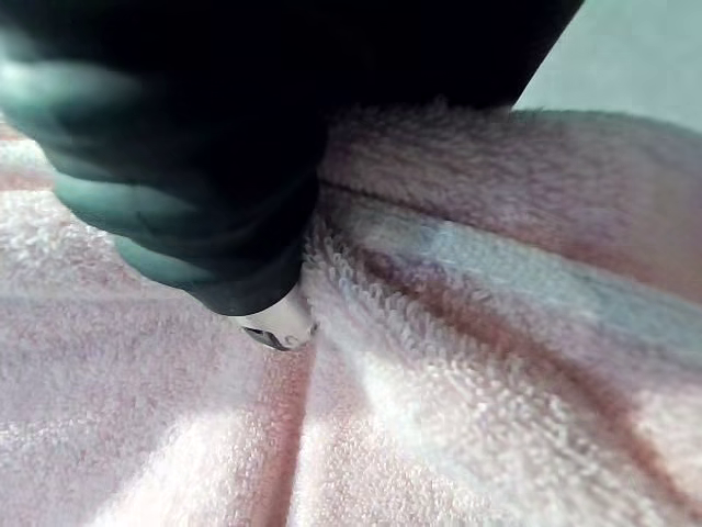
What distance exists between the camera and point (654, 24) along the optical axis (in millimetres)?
122

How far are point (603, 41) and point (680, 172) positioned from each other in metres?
0.058

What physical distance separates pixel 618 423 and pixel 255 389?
0.111 m

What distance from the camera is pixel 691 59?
139 millimetres

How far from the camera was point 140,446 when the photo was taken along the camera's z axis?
0.334 feet

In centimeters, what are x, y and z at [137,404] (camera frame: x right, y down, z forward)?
(-6.4, 4.1, 10.4)

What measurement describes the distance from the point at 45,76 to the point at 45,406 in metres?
0.114

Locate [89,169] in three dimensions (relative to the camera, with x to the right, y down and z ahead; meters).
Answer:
(-0.034, -0.014, 0.045)

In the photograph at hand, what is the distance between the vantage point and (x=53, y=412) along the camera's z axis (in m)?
0.103

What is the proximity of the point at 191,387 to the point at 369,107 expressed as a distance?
0.098 meters

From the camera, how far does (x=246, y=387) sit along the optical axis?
0.348 feet

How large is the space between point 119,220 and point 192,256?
0.048 feet

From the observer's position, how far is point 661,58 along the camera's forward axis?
12.4cm

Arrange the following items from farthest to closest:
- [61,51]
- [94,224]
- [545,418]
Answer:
1. [545,418]
2. [94,224]
3. [61,51]

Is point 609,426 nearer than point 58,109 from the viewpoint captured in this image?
No

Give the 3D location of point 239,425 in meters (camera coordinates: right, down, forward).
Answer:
(-0.031, 0.045, 0.100)

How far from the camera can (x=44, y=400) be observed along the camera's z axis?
105mm

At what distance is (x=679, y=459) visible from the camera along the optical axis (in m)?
0.091

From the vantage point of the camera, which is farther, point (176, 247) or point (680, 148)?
point (680, 148)

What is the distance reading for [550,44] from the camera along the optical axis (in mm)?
68

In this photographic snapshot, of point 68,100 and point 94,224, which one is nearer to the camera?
point 68,100

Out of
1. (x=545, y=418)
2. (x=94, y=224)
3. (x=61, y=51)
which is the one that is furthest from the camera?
(x=545, y=418)

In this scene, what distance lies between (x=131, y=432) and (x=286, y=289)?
0.075 metres
